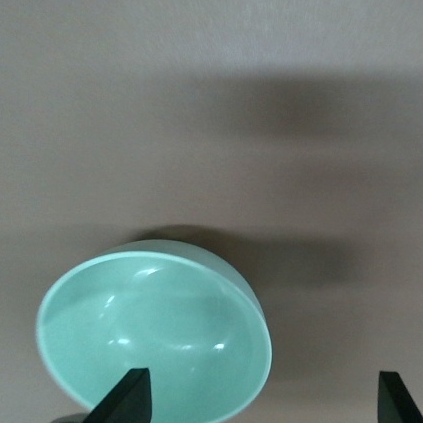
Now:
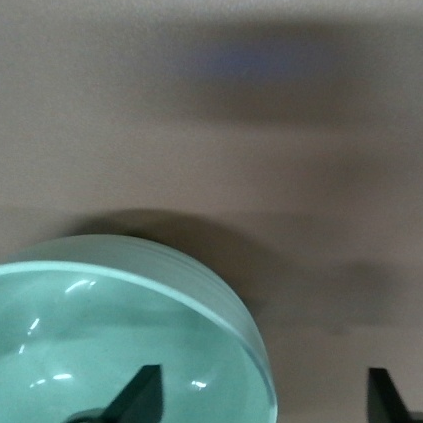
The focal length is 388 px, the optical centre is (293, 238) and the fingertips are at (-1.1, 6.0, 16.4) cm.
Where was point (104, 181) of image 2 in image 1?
[158, 205]
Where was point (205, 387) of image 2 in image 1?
[222, 351]
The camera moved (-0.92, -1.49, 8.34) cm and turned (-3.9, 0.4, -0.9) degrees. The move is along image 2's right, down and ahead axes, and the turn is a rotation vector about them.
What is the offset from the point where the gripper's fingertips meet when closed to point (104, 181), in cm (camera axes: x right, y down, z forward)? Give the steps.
In image 1: (158, 205)
Lens distortion: small
Without the rotation = (158, 205) rotated by (3.9, -0.4, 0.9) degrees = (155, 176)
Shift in x = 155 - 104 = 51 px
Pixels from centre = 155 - 293 = -138 px
Depth = (focal length * move right - pixels from centre * move ahead) / shift = (388 * (-0.92) - (-138) * 8.34) / 51 = (-356.96 - (-1150.92)) / 51 = 793.96 / 51 = 15.6 cm
Right of the camera = (x - centre x) * depth / focal length = (104 - 293) * 15.6 / 388 = -7.6 cm
Down from the camera = (y - centre y) * depth / focal length = (181 - 238) * 15.6 / 388 = -2.3 cm
Offset = (right, down, depth) - fingertips = (-7.6, -2.3, 15.6) - (-1.1, 6.0, 16.4) = (-6.5, -8.3, -0.8) cm
Between the fingers? no
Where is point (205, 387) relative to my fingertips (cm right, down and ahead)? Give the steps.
In image 1: (222, 351)
Lens distortion: small
Without the rotation = (222, 351) rotated by (3.9, -0.4, 0.9) degrees = (219, 322)
Shift in y = 322 - 387 = -65 px
Pixels from centre = 322 - 238 = 84 px
Depth = (focal length * move down - pixels from centre * move ahead) / shift = (388 * (-1.49) - 84 * 8.34) / (-65) = (-578.12 - 700.56) / (-65) = -1278.68 / (-65) = 19.7 cm
Right of the camera = (x - centre x) * depth / focal length = (205 - 293) * 19.7 / 388 = -4.5 cm
Down from the camera = (y - centre y) * depth / focal length = (387 - 238) * 19.7 / 388 = 7.6 cm
Offset = (right, down, depth) - fingertips = (-4.5, 7.6, 19.7) - (-1.1, 6.0, 16.4) = (-3.4, 1.6, 3.3) cm
Between the fingers? no
